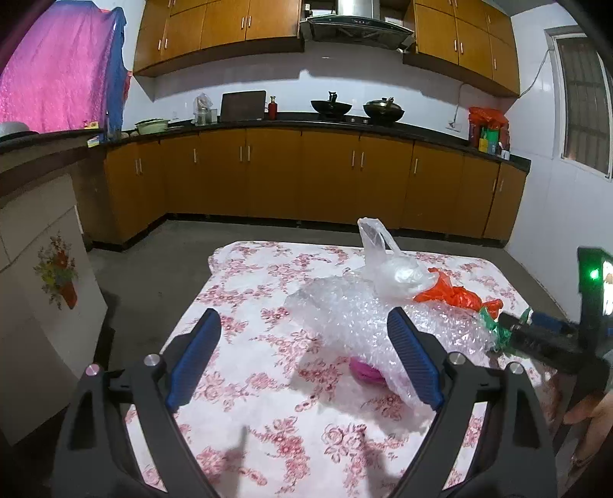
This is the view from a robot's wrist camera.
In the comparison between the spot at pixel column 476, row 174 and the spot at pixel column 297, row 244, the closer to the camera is the spot at pixel column 297, row 244.
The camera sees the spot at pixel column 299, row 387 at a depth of 19 cm.
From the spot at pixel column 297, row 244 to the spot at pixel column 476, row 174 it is 168 cm.
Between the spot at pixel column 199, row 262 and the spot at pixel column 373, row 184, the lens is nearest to the spot at pixel column 199, row 262.
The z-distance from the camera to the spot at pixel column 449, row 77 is 143 cm.
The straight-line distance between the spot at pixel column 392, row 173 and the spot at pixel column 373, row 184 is 16 cm.
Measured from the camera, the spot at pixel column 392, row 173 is 146 cm away.
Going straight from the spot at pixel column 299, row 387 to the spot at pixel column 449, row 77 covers 252 cm.
